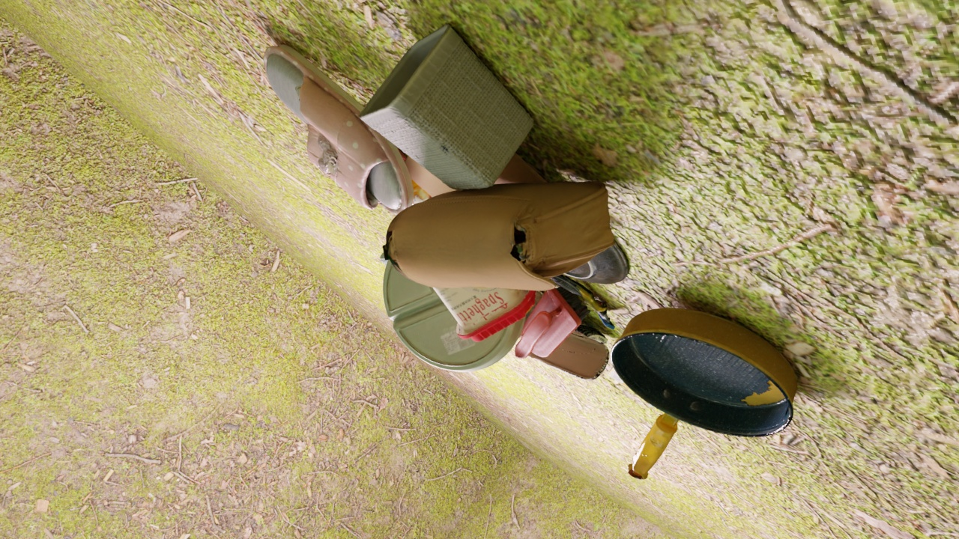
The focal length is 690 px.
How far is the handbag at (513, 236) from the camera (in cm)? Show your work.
Edge pixels: (383, 246), (614, 239)
True size parallel to the image plane ≈ 21.6 cm
Size in pixels = √((614 - 383)² + (246 - 239)²) = 231 px
Depth = focal length × true size / size in pixels = 690 × 21.6 / 231 = 64.5 cm
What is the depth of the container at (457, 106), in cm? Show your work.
Edge pixels: (396, 64), (514, 155)
True size parallel to the image plane ≈ 13.0 cm
Size in pixels = √((514 - 396)² + (155 - 64)²) = 149 px
Depth = focal length × true size / size in pixels = 690 × 13.0 / 149 = 60.2 cm
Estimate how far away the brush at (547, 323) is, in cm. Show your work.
Edge pixels: (515, 355), (568, 303)
True size parallel to the image plane ≈ 10.3 cm
Size in pixels = √((568 - 515)² + (355 - 303)²) = 74 px
Depth = focal length × true size / size in pixels = 690 × 10.3 / 74 = 96.0 cm
